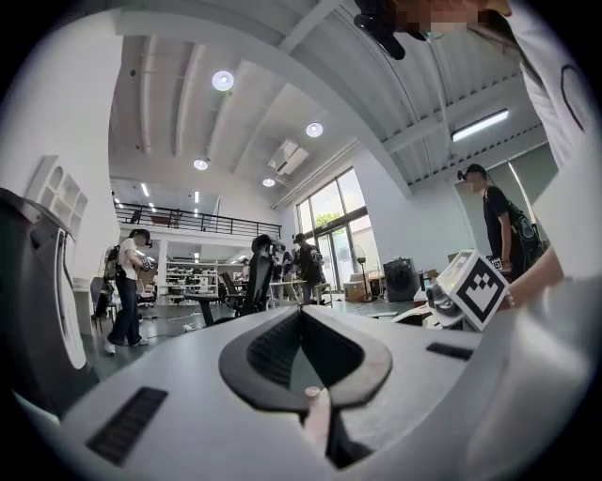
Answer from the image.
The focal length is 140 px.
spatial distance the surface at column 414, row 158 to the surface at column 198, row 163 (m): 6.3
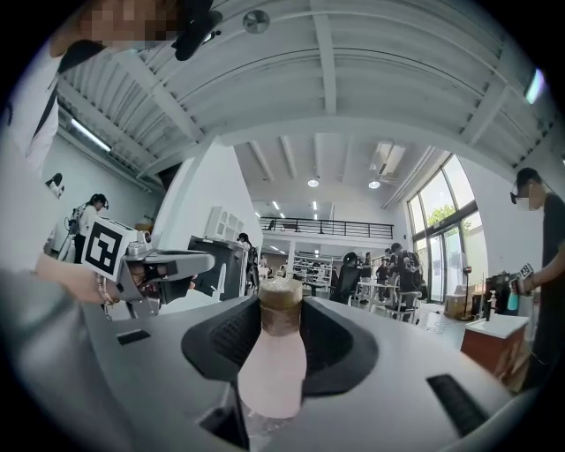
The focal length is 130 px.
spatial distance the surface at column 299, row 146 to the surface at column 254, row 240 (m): 4.6
